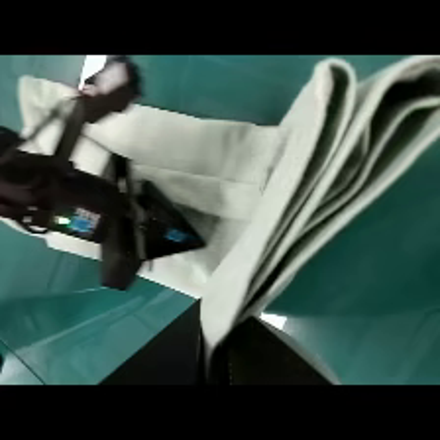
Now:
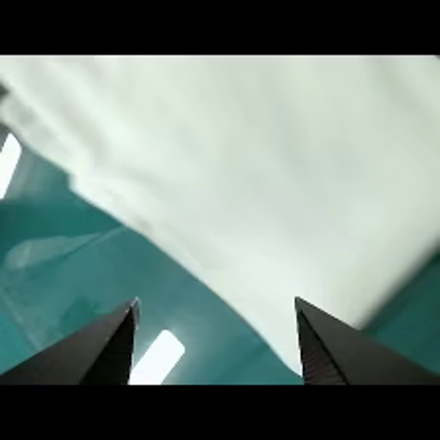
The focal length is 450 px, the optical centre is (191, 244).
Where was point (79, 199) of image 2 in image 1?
[58, 255]
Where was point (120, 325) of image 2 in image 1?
on the gripper
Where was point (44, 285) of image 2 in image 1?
[40, 328]
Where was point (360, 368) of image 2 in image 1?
on the gripper
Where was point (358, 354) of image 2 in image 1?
on the gripper
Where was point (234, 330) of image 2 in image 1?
[163, 304]
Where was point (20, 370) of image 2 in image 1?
on the gripper
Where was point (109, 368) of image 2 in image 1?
on the gripper
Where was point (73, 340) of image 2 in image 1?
on the gripper
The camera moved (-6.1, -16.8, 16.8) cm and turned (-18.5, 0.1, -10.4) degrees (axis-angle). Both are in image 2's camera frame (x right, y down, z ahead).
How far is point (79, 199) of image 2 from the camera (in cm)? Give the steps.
In image 1: (58, 255)
Lens distortion: small
Without the rotation = (58, 255) rotated by (18.5, -0.1, 10.4) degrees = (64, 80)
Parallax in y = 80 − 199 = -119 px
Pixels from centre = 80 − 244 = -164 px
Depth = (focal length × move down − pixels from centre × move ahead) / parallax = (450 × (-16.8) − (-164) × 16.8) / (-119) = (-7560 − (-2755.2)) / (-119) = -4804.8 / (-119) = 40.4 cm
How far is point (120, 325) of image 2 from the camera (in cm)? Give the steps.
In image 1: it moves with the camera, so can't triangulate
Estimated depth ≈ 14.5 cm
